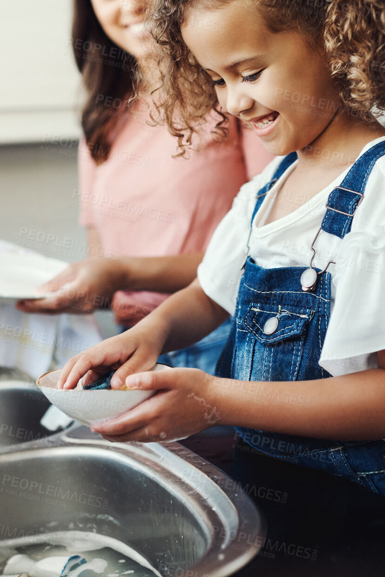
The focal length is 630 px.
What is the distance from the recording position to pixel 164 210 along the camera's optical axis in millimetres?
1555

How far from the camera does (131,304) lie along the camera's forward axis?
1509 millimetres

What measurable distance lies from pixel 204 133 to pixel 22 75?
0.80m

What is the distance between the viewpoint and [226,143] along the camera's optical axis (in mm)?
1463

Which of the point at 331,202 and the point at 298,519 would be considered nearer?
the point at 298,519

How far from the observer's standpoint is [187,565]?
72 centimetres

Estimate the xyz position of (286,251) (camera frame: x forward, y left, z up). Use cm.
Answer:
(84, -12, 5)

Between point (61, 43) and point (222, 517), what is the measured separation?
1.63 m

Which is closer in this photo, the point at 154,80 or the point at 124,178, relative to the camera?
the point at 154,80

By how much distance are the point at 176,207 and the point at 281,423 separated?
90cm

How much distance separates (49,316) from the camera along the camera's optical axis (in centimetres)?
126

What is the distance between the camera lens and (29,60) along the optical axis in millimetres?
1906

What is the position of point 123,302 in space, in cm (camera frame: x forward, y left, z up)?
(152, 16, -3)

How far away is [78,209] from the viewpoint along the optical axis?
7.86ft

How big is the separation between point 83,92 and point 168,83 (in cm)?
83

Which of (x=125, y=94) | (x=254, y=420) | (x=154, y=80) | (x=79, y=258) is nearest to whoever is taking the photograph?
(x=254, y=420)

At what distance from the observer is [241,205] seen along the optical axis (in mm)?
995

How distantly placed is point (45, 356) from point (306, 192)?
646mm

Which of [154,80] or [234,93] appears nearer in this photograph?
[234,93]

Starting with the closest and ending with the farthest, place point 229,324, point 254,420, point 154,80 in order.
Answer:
point 254,420 → point 154,80 → point 229,324

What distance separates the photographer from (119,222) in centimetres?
165

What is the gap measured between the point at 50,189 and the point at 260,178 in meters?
1.51

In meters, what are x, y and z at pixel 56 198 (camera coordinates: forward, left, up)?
(2.37, 0.51, 0.34)
